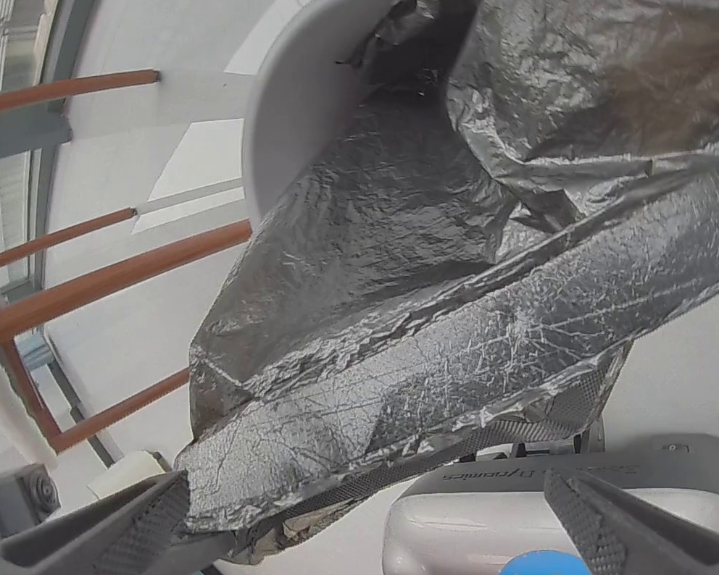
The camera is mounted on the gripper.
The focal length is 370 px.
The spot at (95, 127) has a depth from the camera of 77 cm.
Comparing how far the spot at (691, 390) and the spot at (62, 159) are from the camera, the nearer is the spot at (691, 390).
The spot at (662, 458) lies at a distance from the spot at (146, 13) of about 95 cm.
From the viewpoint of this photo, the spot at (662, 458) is 22 cm away.
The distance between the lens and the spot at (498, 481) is 28 cm.
